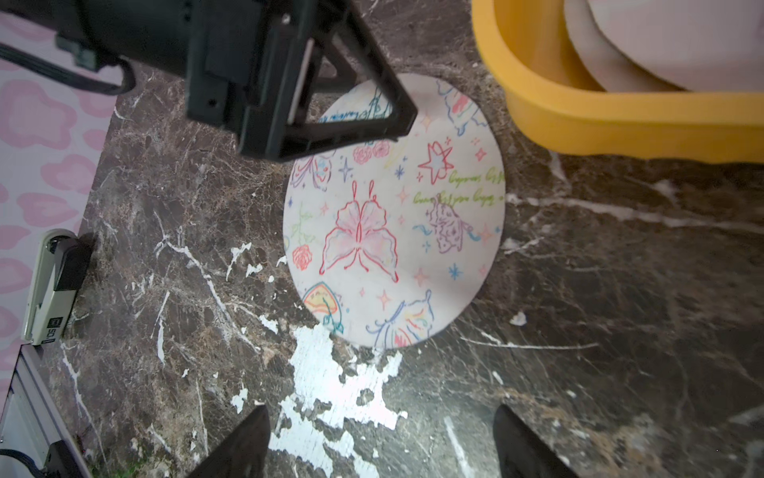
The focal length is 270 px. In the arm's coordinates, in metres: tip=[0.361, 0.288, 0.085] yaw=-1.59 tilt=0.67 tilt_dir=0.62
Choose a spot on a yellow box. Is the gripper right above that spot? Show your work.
Yellow box: pixel (574, 118)
Going straight down, the gripper lands at: (442, 335)
Offset right in the image ≈ 0.057 m
Offset up in the image ≈ 0.086 m
Image right, in the arm's axes = (cos(yaw), sin(yaw)) = (cos(-1.59), sin(-1.59)) = (-0.019, -1.000)
Image up, in the arm's axes = (-sin(yaw), cos(yaw)) = (1.000, -0.019)
Move = offset right × image right + offset up × image up = 0.057 × (-0.019, -1.000) + 0.086 × (1.000, -0.019) = (0.085, -0.059) m
Goal = tip + move = (0.361, 0.288) + (0.085, -0.059) = (0.446, 0.229) m
Distance to move = √(0.085² + (-0.059)²) = 0.103 m
Lined up (within 0.02 m)? 0.103 ≥ 0.02, so no
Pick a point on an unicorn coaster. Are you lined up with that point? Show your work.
Unicorn coaster: pixel (394, 211)
Going straight down, the gripper lands at: (442, 335)
Offset right in the image ≈ -0.034 m
Offset up in the image ≈ 0.074 m
Image right, in the arm's axes = (cos(yaw), sin(yaw)) = (cos(-1.59), sin(-1.59)) = (-0.019, -1.000)
Image up, in the arm's axes = (-sin(yaw), cos(yaw)) = (1.000, -0.019)
Move = offset right × image right + offset up × image up = -0.034 × (-0.019, -1.000) + 0.074 × (1.000, -0.019) = (0.075, 0.033) m
Goal = tip + move = (0.361, 0.288) + (0.075, 0.033) = (0.436, 0.321) m
Distance to move = √(0.075² + 0.033²) = 0.082 m
Lined up (within 0.02 m)? 0.082 ≥ 0.02, so no
